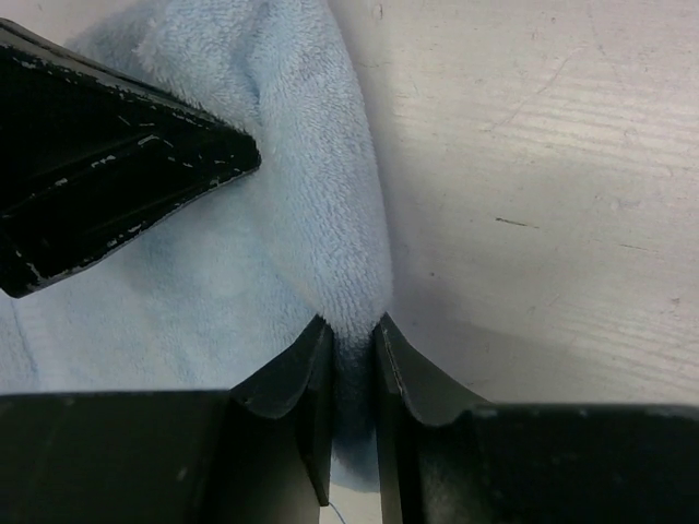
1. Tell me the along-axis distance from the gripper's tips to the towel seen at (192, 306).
About 1.8 centimetres.
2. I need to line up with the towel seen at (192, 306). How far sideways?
That's 6.6 centimetres to the left.
